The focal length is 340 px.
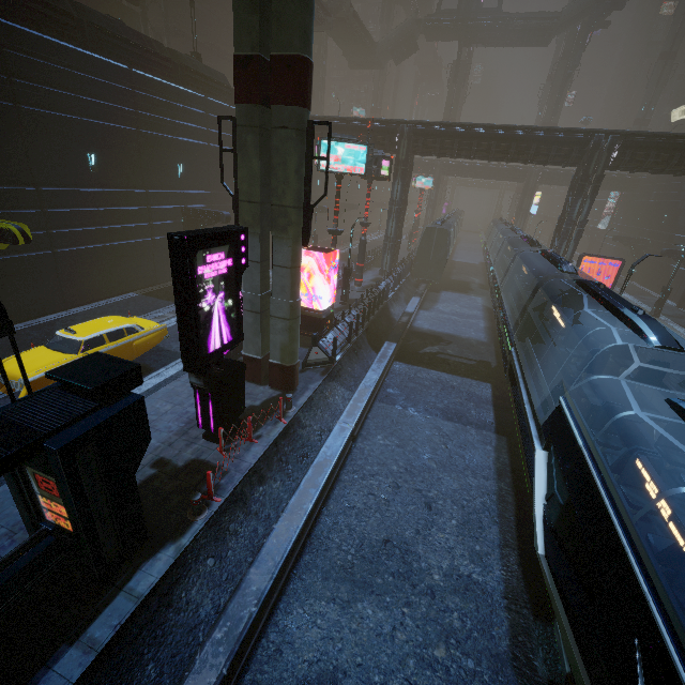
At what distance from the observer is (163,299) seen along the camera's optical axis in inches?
822

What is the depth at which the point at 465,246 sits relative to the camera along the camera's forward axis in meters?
64.3

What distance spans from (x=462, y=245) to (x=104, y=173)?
196 feet

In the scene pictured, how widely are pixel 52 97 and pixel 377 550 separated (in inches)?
885

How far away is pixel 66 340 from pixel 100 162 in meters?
11.9

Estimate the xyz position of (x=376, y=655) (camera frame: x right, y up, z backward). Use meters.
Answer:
(0.67, -6.26, -6.85)

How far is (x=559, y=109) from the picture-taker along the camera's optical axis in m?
53.1

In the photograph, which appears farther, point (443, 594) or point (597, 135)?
point (597, 135)

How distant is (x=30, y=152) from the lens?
601 inches

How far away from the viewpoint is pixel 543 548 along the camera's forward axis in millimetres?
7309

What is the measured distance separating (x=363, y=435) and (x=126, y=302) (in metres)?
16.1

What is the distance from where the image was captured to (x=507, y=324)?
1694 centimetres

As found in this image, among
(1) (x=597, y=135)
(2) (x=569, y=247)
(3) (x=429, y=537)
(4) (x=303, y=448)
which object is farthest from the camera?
(2) (x=569, y=247)

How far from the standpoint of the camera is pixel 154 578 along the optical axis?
22.1 feet

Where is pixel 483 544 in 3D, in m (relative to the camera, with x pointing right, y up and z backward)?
(3.81, -5.46, -9.27)

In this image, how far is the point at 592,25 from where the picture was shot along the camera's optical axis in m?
44.6

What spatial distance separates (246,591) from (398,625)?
3.34 meters

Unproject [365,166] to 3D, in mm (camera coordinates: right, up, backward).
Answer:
(1190, 9109, -17719)

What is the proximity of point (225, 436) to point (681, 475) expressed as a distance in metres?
10.5

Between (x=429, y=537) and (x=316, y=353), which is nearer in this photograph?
(x=429, y=537)

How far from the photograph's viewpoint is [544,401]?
35.0 ft

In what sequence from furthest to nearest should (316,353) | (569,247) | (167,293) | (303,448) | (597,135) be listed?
(569,247), (597,135), (167,293), (316,353), (303,448)

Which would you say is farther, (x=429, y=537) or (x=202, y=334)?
(x=429, y=537)
